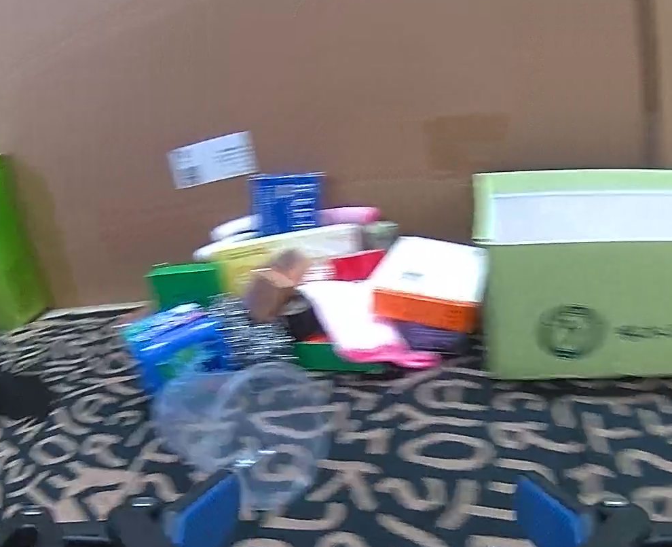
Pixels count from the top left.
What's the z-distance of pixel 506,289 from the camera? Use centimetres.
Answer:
26.2 cm or so.
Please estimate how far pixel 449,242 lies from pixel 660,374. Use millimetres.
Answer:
230 mm or so.
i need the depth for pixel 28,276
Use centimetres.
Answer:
Roughly 55.8 cm from the viewpoint.
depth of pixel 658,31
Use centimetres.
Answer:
33.1 cm from the camera.
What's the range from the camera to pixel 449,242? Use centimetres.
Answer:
It's about 44.7 cm away.
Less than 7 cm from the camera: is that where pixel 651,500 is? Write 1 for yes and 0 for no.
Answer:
0
